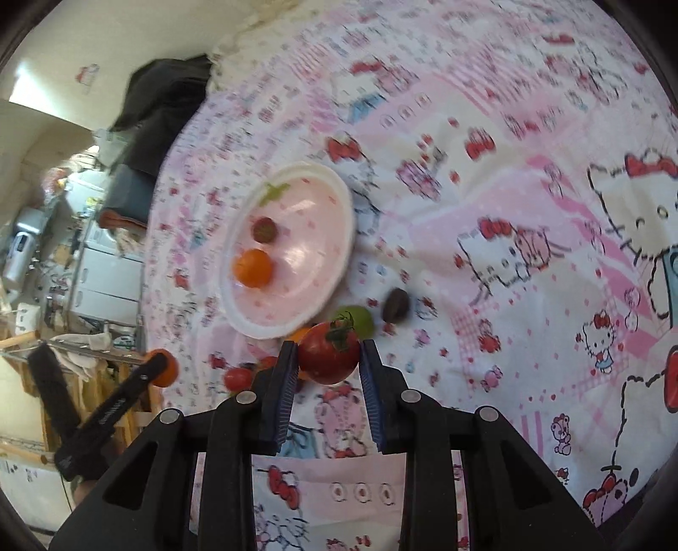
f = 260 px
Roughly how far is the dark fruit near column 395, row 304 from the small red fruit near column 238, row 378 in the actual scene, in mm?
164 millimeters
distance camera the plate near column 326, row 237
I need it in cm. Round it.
26 centimeters
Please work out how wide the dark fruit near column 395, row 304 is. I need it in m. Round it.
0.02 meters
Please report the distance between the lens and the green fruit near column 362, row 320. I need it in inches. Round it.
8 inches
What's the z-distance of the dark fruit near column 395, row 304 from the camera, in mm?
184 millimeters
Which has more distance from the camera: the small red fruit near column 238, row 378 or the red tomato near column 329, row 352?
The small red fruit
